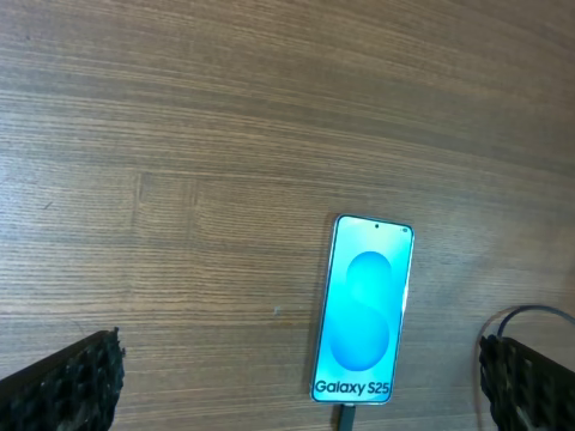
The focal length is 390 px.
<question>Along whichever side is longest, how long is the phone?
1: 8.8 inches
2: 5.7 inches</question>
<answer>2: 5.7 inches</answer>
